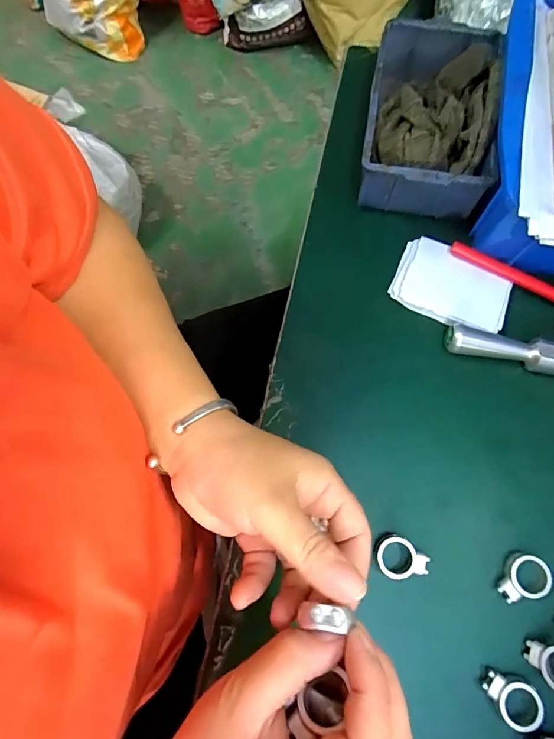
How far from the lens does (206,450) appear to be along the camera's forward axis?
0.670 ft

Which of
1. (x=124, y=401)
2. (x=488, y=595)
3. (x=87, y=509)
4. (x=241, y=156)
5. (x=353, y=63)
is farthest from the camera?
(x=241, y=156)

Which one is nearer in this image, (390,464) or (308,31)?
(390,464)

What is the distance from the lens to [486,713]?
0.824 ft

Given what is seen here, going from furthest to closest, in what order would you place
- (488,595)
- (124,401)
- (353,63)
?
1. (353,63)
2. (488,595)
3. (124,401)

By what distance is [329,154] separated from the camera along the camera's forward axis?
354 mm

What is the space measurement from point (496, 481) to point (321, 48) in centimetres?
144.9

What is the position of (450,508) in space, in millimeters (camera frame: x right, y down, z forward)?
(117, 94, 278)

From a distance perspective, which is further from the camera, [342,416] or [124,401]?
[342,416]

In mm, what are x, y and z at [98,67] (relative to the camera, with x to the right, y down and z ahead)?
(-611, -1034, 1410)

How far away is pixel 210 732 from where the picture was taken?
16.9 centimetres

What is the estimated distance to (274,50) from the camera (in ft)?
4.19

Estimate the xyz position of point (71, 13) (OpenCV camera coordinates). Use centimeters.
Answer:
(-66.6, -115.2, 133.0)

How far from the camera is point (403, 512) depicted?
11.01 inches

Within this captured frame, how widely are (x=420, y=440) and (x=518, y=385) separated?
0.279 ft

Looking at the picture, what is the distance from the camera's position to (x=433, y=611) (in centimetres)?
26.7

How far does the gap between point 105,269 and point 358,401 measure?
190mm

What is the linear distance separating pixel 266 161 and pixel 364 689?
49.61 inches

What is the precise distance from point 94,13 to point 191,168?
1.957ft

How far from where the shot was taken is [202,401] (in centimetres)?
22.1

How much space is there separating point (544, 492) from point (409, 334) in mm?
141

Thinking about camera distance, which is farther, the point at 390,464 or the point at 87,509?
the point at 390,464

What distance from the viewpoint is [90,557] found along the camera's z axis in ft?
0.60
